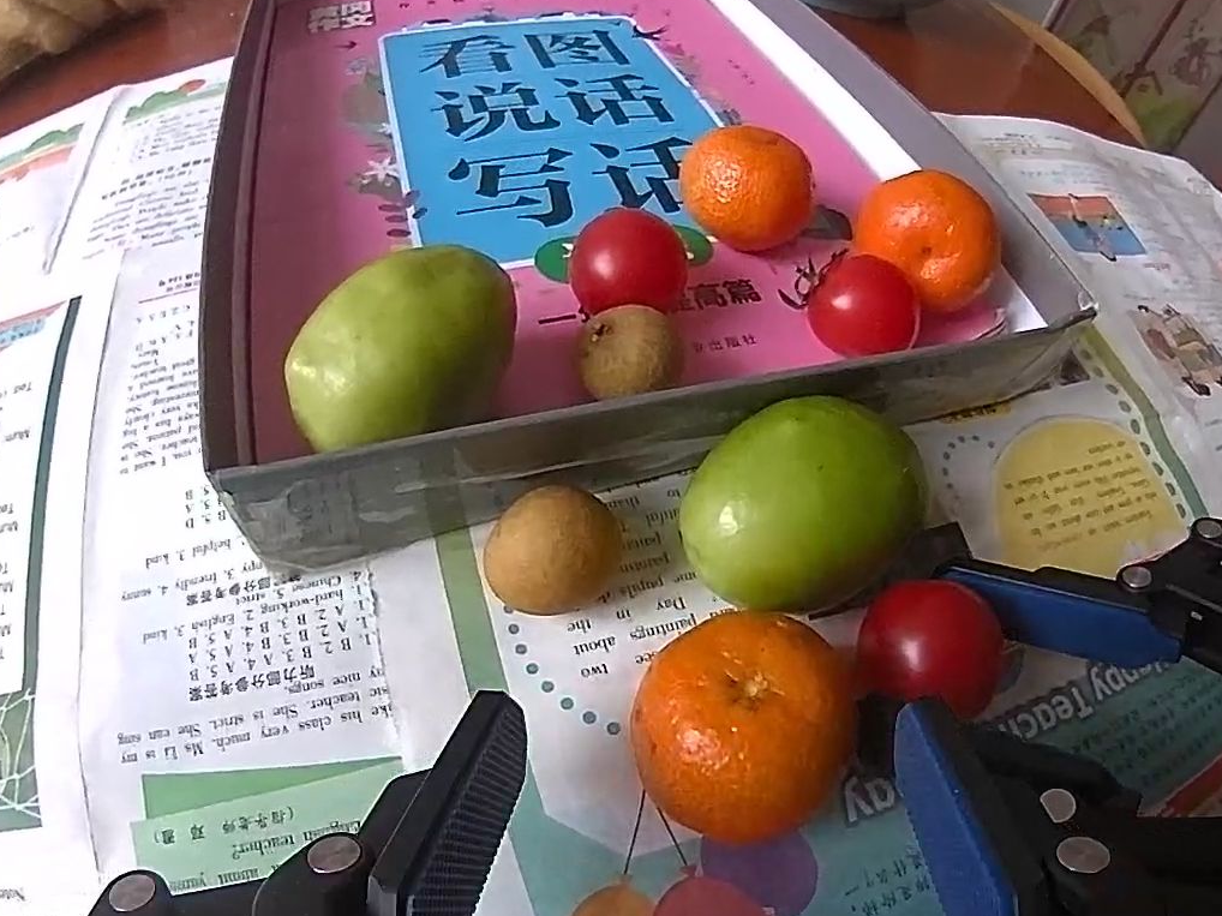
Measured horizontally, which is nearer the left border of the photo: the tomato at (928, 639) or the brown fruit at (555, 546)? the brown fruit
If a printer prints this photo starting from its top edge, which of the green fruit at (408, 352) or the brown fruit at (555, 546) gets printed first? the green fruit
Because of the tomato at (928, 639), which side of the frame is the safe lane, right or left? left
